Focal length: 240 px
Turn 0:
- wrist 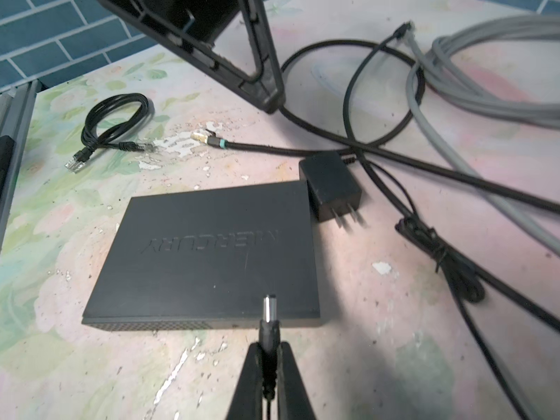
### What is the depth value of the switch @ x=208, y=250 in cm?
approximately 17 cm

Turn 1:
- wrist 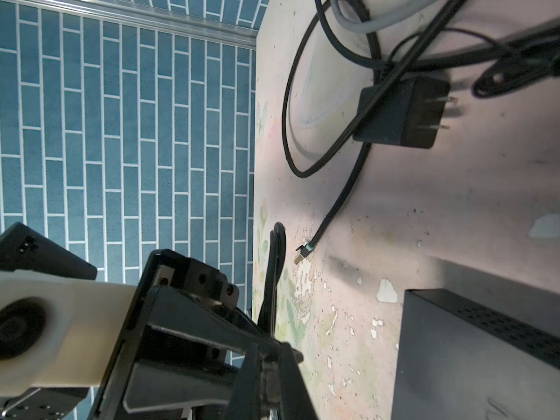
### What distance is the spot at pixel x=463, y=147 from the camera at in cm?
approximately 13 cm

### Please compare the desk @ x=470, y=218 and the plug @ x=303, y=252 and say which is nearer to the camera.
the desk

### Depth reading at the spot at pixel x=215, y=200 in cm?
approximately 66 cm

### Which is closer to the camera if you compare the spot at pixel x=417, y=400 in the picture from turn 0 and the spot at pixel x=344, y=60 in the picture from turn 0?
the spot at pixel x=417, y=400 in the picture from turn 0

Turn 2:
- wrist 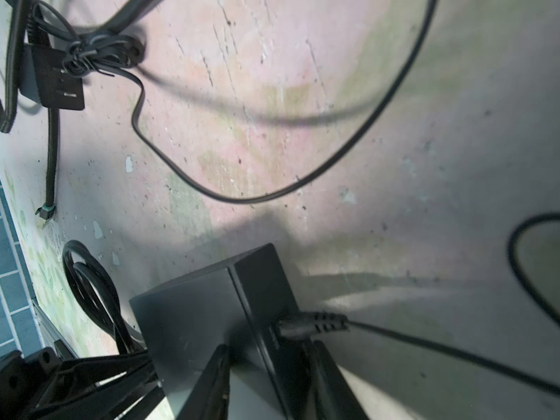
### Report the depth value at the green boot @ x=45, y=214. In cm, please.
approximately 26 cm

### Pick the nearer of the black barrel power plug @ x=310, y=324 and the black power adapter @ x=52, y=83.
the black barrel power plug

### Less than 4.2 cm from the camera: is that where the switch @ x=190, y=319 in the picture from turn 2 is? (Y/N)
N

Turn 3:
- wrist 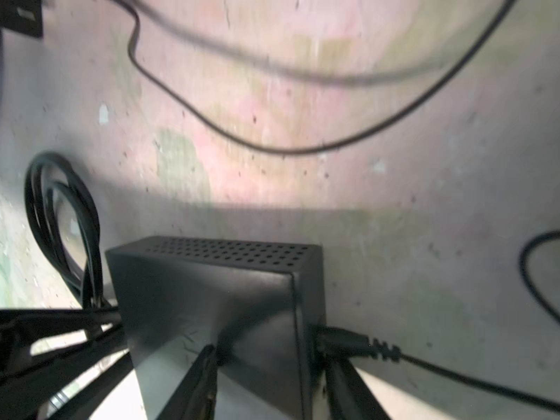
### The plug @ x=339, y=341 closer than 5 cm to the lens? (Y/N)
N

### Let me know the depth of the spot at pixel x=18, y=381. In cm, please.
approximately 8 cm

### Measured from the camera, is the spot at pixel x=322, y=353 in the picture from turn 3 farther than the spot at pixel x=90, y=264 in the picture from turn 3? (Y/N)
N

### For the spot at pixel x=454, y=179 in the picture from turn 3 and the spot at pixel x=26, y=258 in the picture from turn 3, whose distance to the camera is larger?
the spot at pixel x=26, y=258 in the picture from turn 3

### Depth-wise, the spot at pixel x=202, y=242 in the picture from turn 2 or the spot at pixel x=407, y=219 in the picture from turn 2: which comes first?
the spot at pixel x=407, y=219 in the picture from turn 2

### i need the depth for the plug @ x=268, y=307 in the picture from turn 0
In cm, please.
approximately 9 cm

